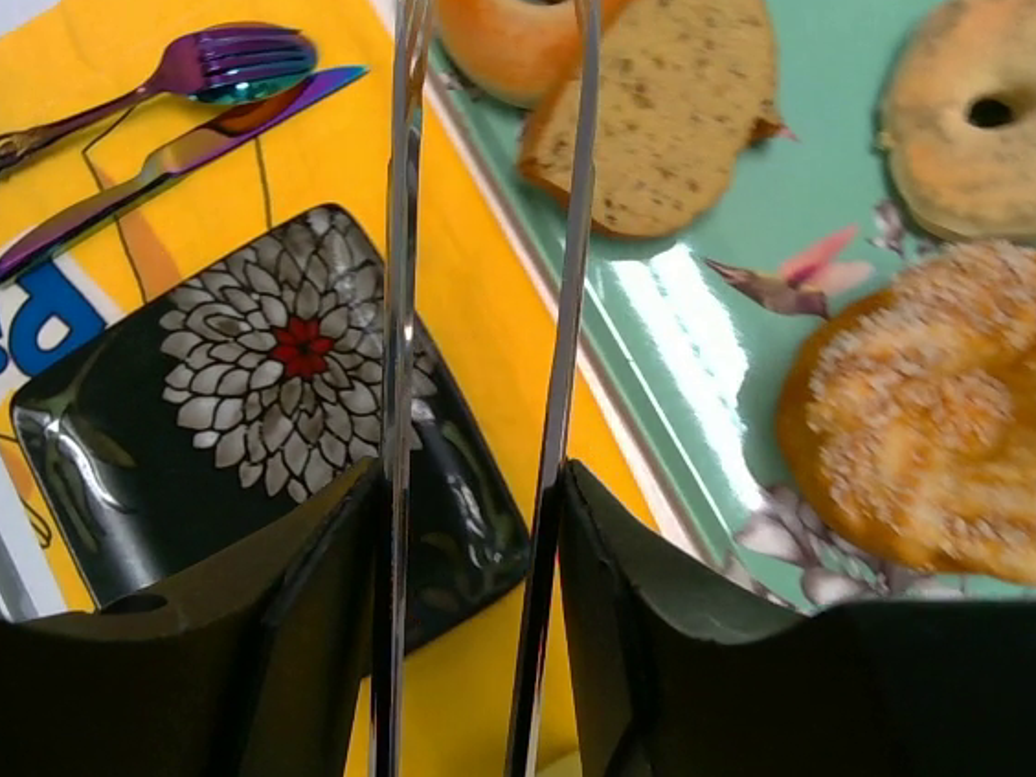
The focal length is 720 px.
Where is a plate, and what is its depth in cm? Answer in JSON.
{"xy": [695, 357], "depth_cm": 32.4}
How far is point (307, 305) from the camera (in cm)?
33.2
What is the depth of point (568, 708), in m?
0.319
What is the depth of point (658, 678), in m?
0.058
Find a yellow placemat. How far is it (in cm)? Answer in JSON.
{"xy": [94, 45], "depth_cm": 35.6}
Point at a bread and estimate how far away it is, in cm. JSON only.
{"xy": [932, 428], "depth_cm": 24.2}
